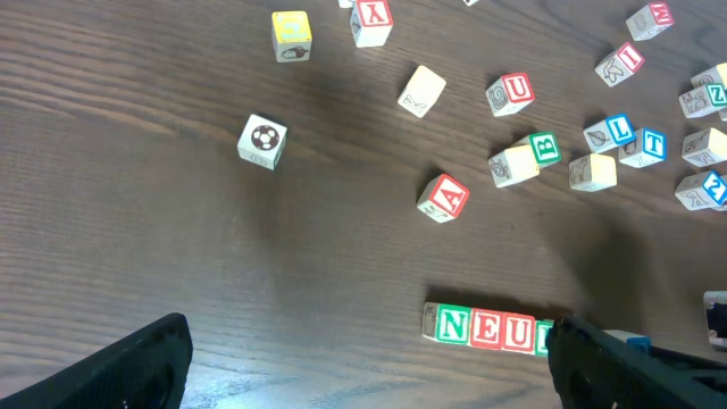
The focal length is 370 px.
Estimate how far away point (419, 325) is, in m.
0.321
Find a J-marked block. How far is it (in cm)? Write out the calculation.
Location: (445, 194)
Edge pixels: (431, 217), (456, 181)
Apparent size = √((456 - 431)² + (217 - 181)²) = 44 px
True size ≈ 3.9 cm
Distance from the camera = focal length × true size / apparent size = 370 × 3.9 / 44 = 32.8 cm
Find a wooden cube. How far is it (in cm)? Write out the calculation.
Location: (621, 63)
Edge pixels: (609, 55), (630, 75)
Apparent size = √((630 - 609)² + (75 - 55)²) = 29 px
True size ≈ 3.3 cm
Distance from the camera = focal length × true size / apparent size = 370 × 3.3 / 29 = 42.1 cm
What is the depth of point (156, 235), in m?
0.286
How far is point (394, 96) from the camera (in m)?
0.360
